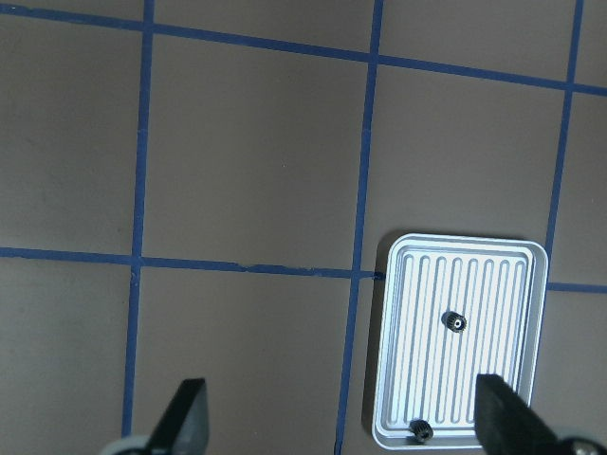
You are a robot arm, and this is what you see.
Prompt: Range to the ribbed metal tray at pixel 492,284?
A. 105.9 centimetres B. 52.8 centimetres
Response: B.

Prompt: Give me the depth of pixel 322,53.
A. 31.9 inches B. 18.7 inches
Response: B.

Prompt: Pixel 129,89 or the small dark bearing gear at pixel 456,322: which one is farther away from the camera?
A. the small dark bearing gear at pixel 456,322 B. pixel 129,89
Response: A.

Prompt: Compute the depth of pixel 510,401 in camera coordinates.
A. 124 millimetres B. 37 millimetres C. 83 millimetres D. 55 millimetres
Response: A.

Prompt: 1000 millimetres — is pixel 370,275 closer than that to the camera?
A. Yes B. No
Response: A.

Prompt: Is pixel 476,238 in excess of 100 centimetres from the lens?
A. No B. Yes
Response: A.

